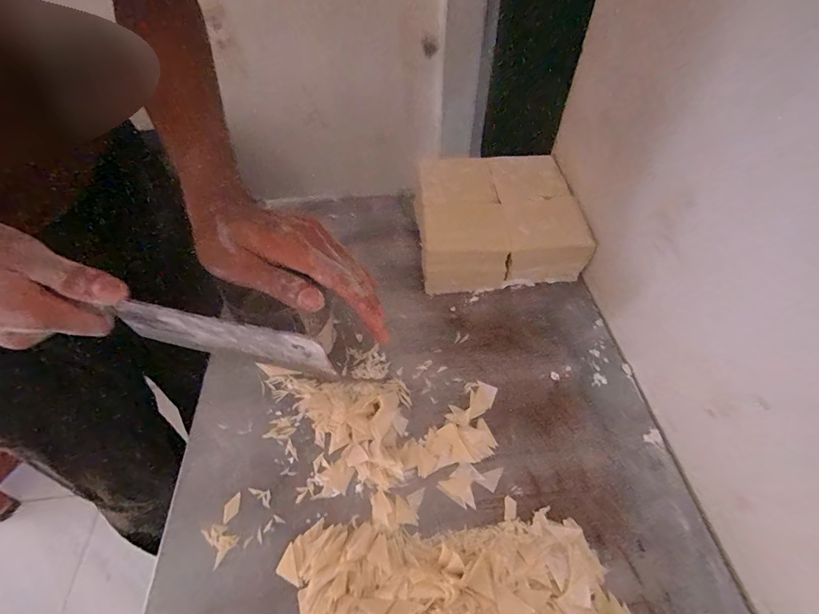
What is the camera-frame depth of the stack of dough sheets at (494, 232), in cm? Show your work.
Edges: (417, 226), (588, 226)
Physical size across the line of sight ~ 19.6 cm
Size in pixels = 588 - 417 = 171 px
Focal length ~ 390 px
Distance from the camera = focal length * physical size / size in pixels = 390 * 19.6 / 171 = 44.7 cm
